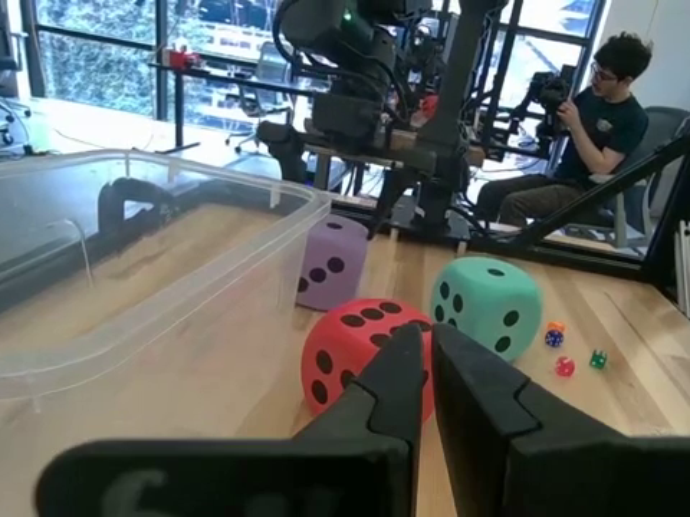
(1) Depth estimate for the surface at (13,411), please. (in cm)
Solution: Approximately 16.1 cm
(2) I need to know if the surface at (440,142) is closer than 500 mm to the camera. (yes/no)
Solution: No
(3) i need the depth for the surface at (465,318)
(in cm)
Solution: Approximately 41.5 cm
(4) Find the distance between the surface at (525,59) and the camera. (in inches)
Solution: Approximately 146.8 in
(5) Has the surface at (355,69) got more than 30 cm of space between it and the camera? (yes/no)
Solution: Yes
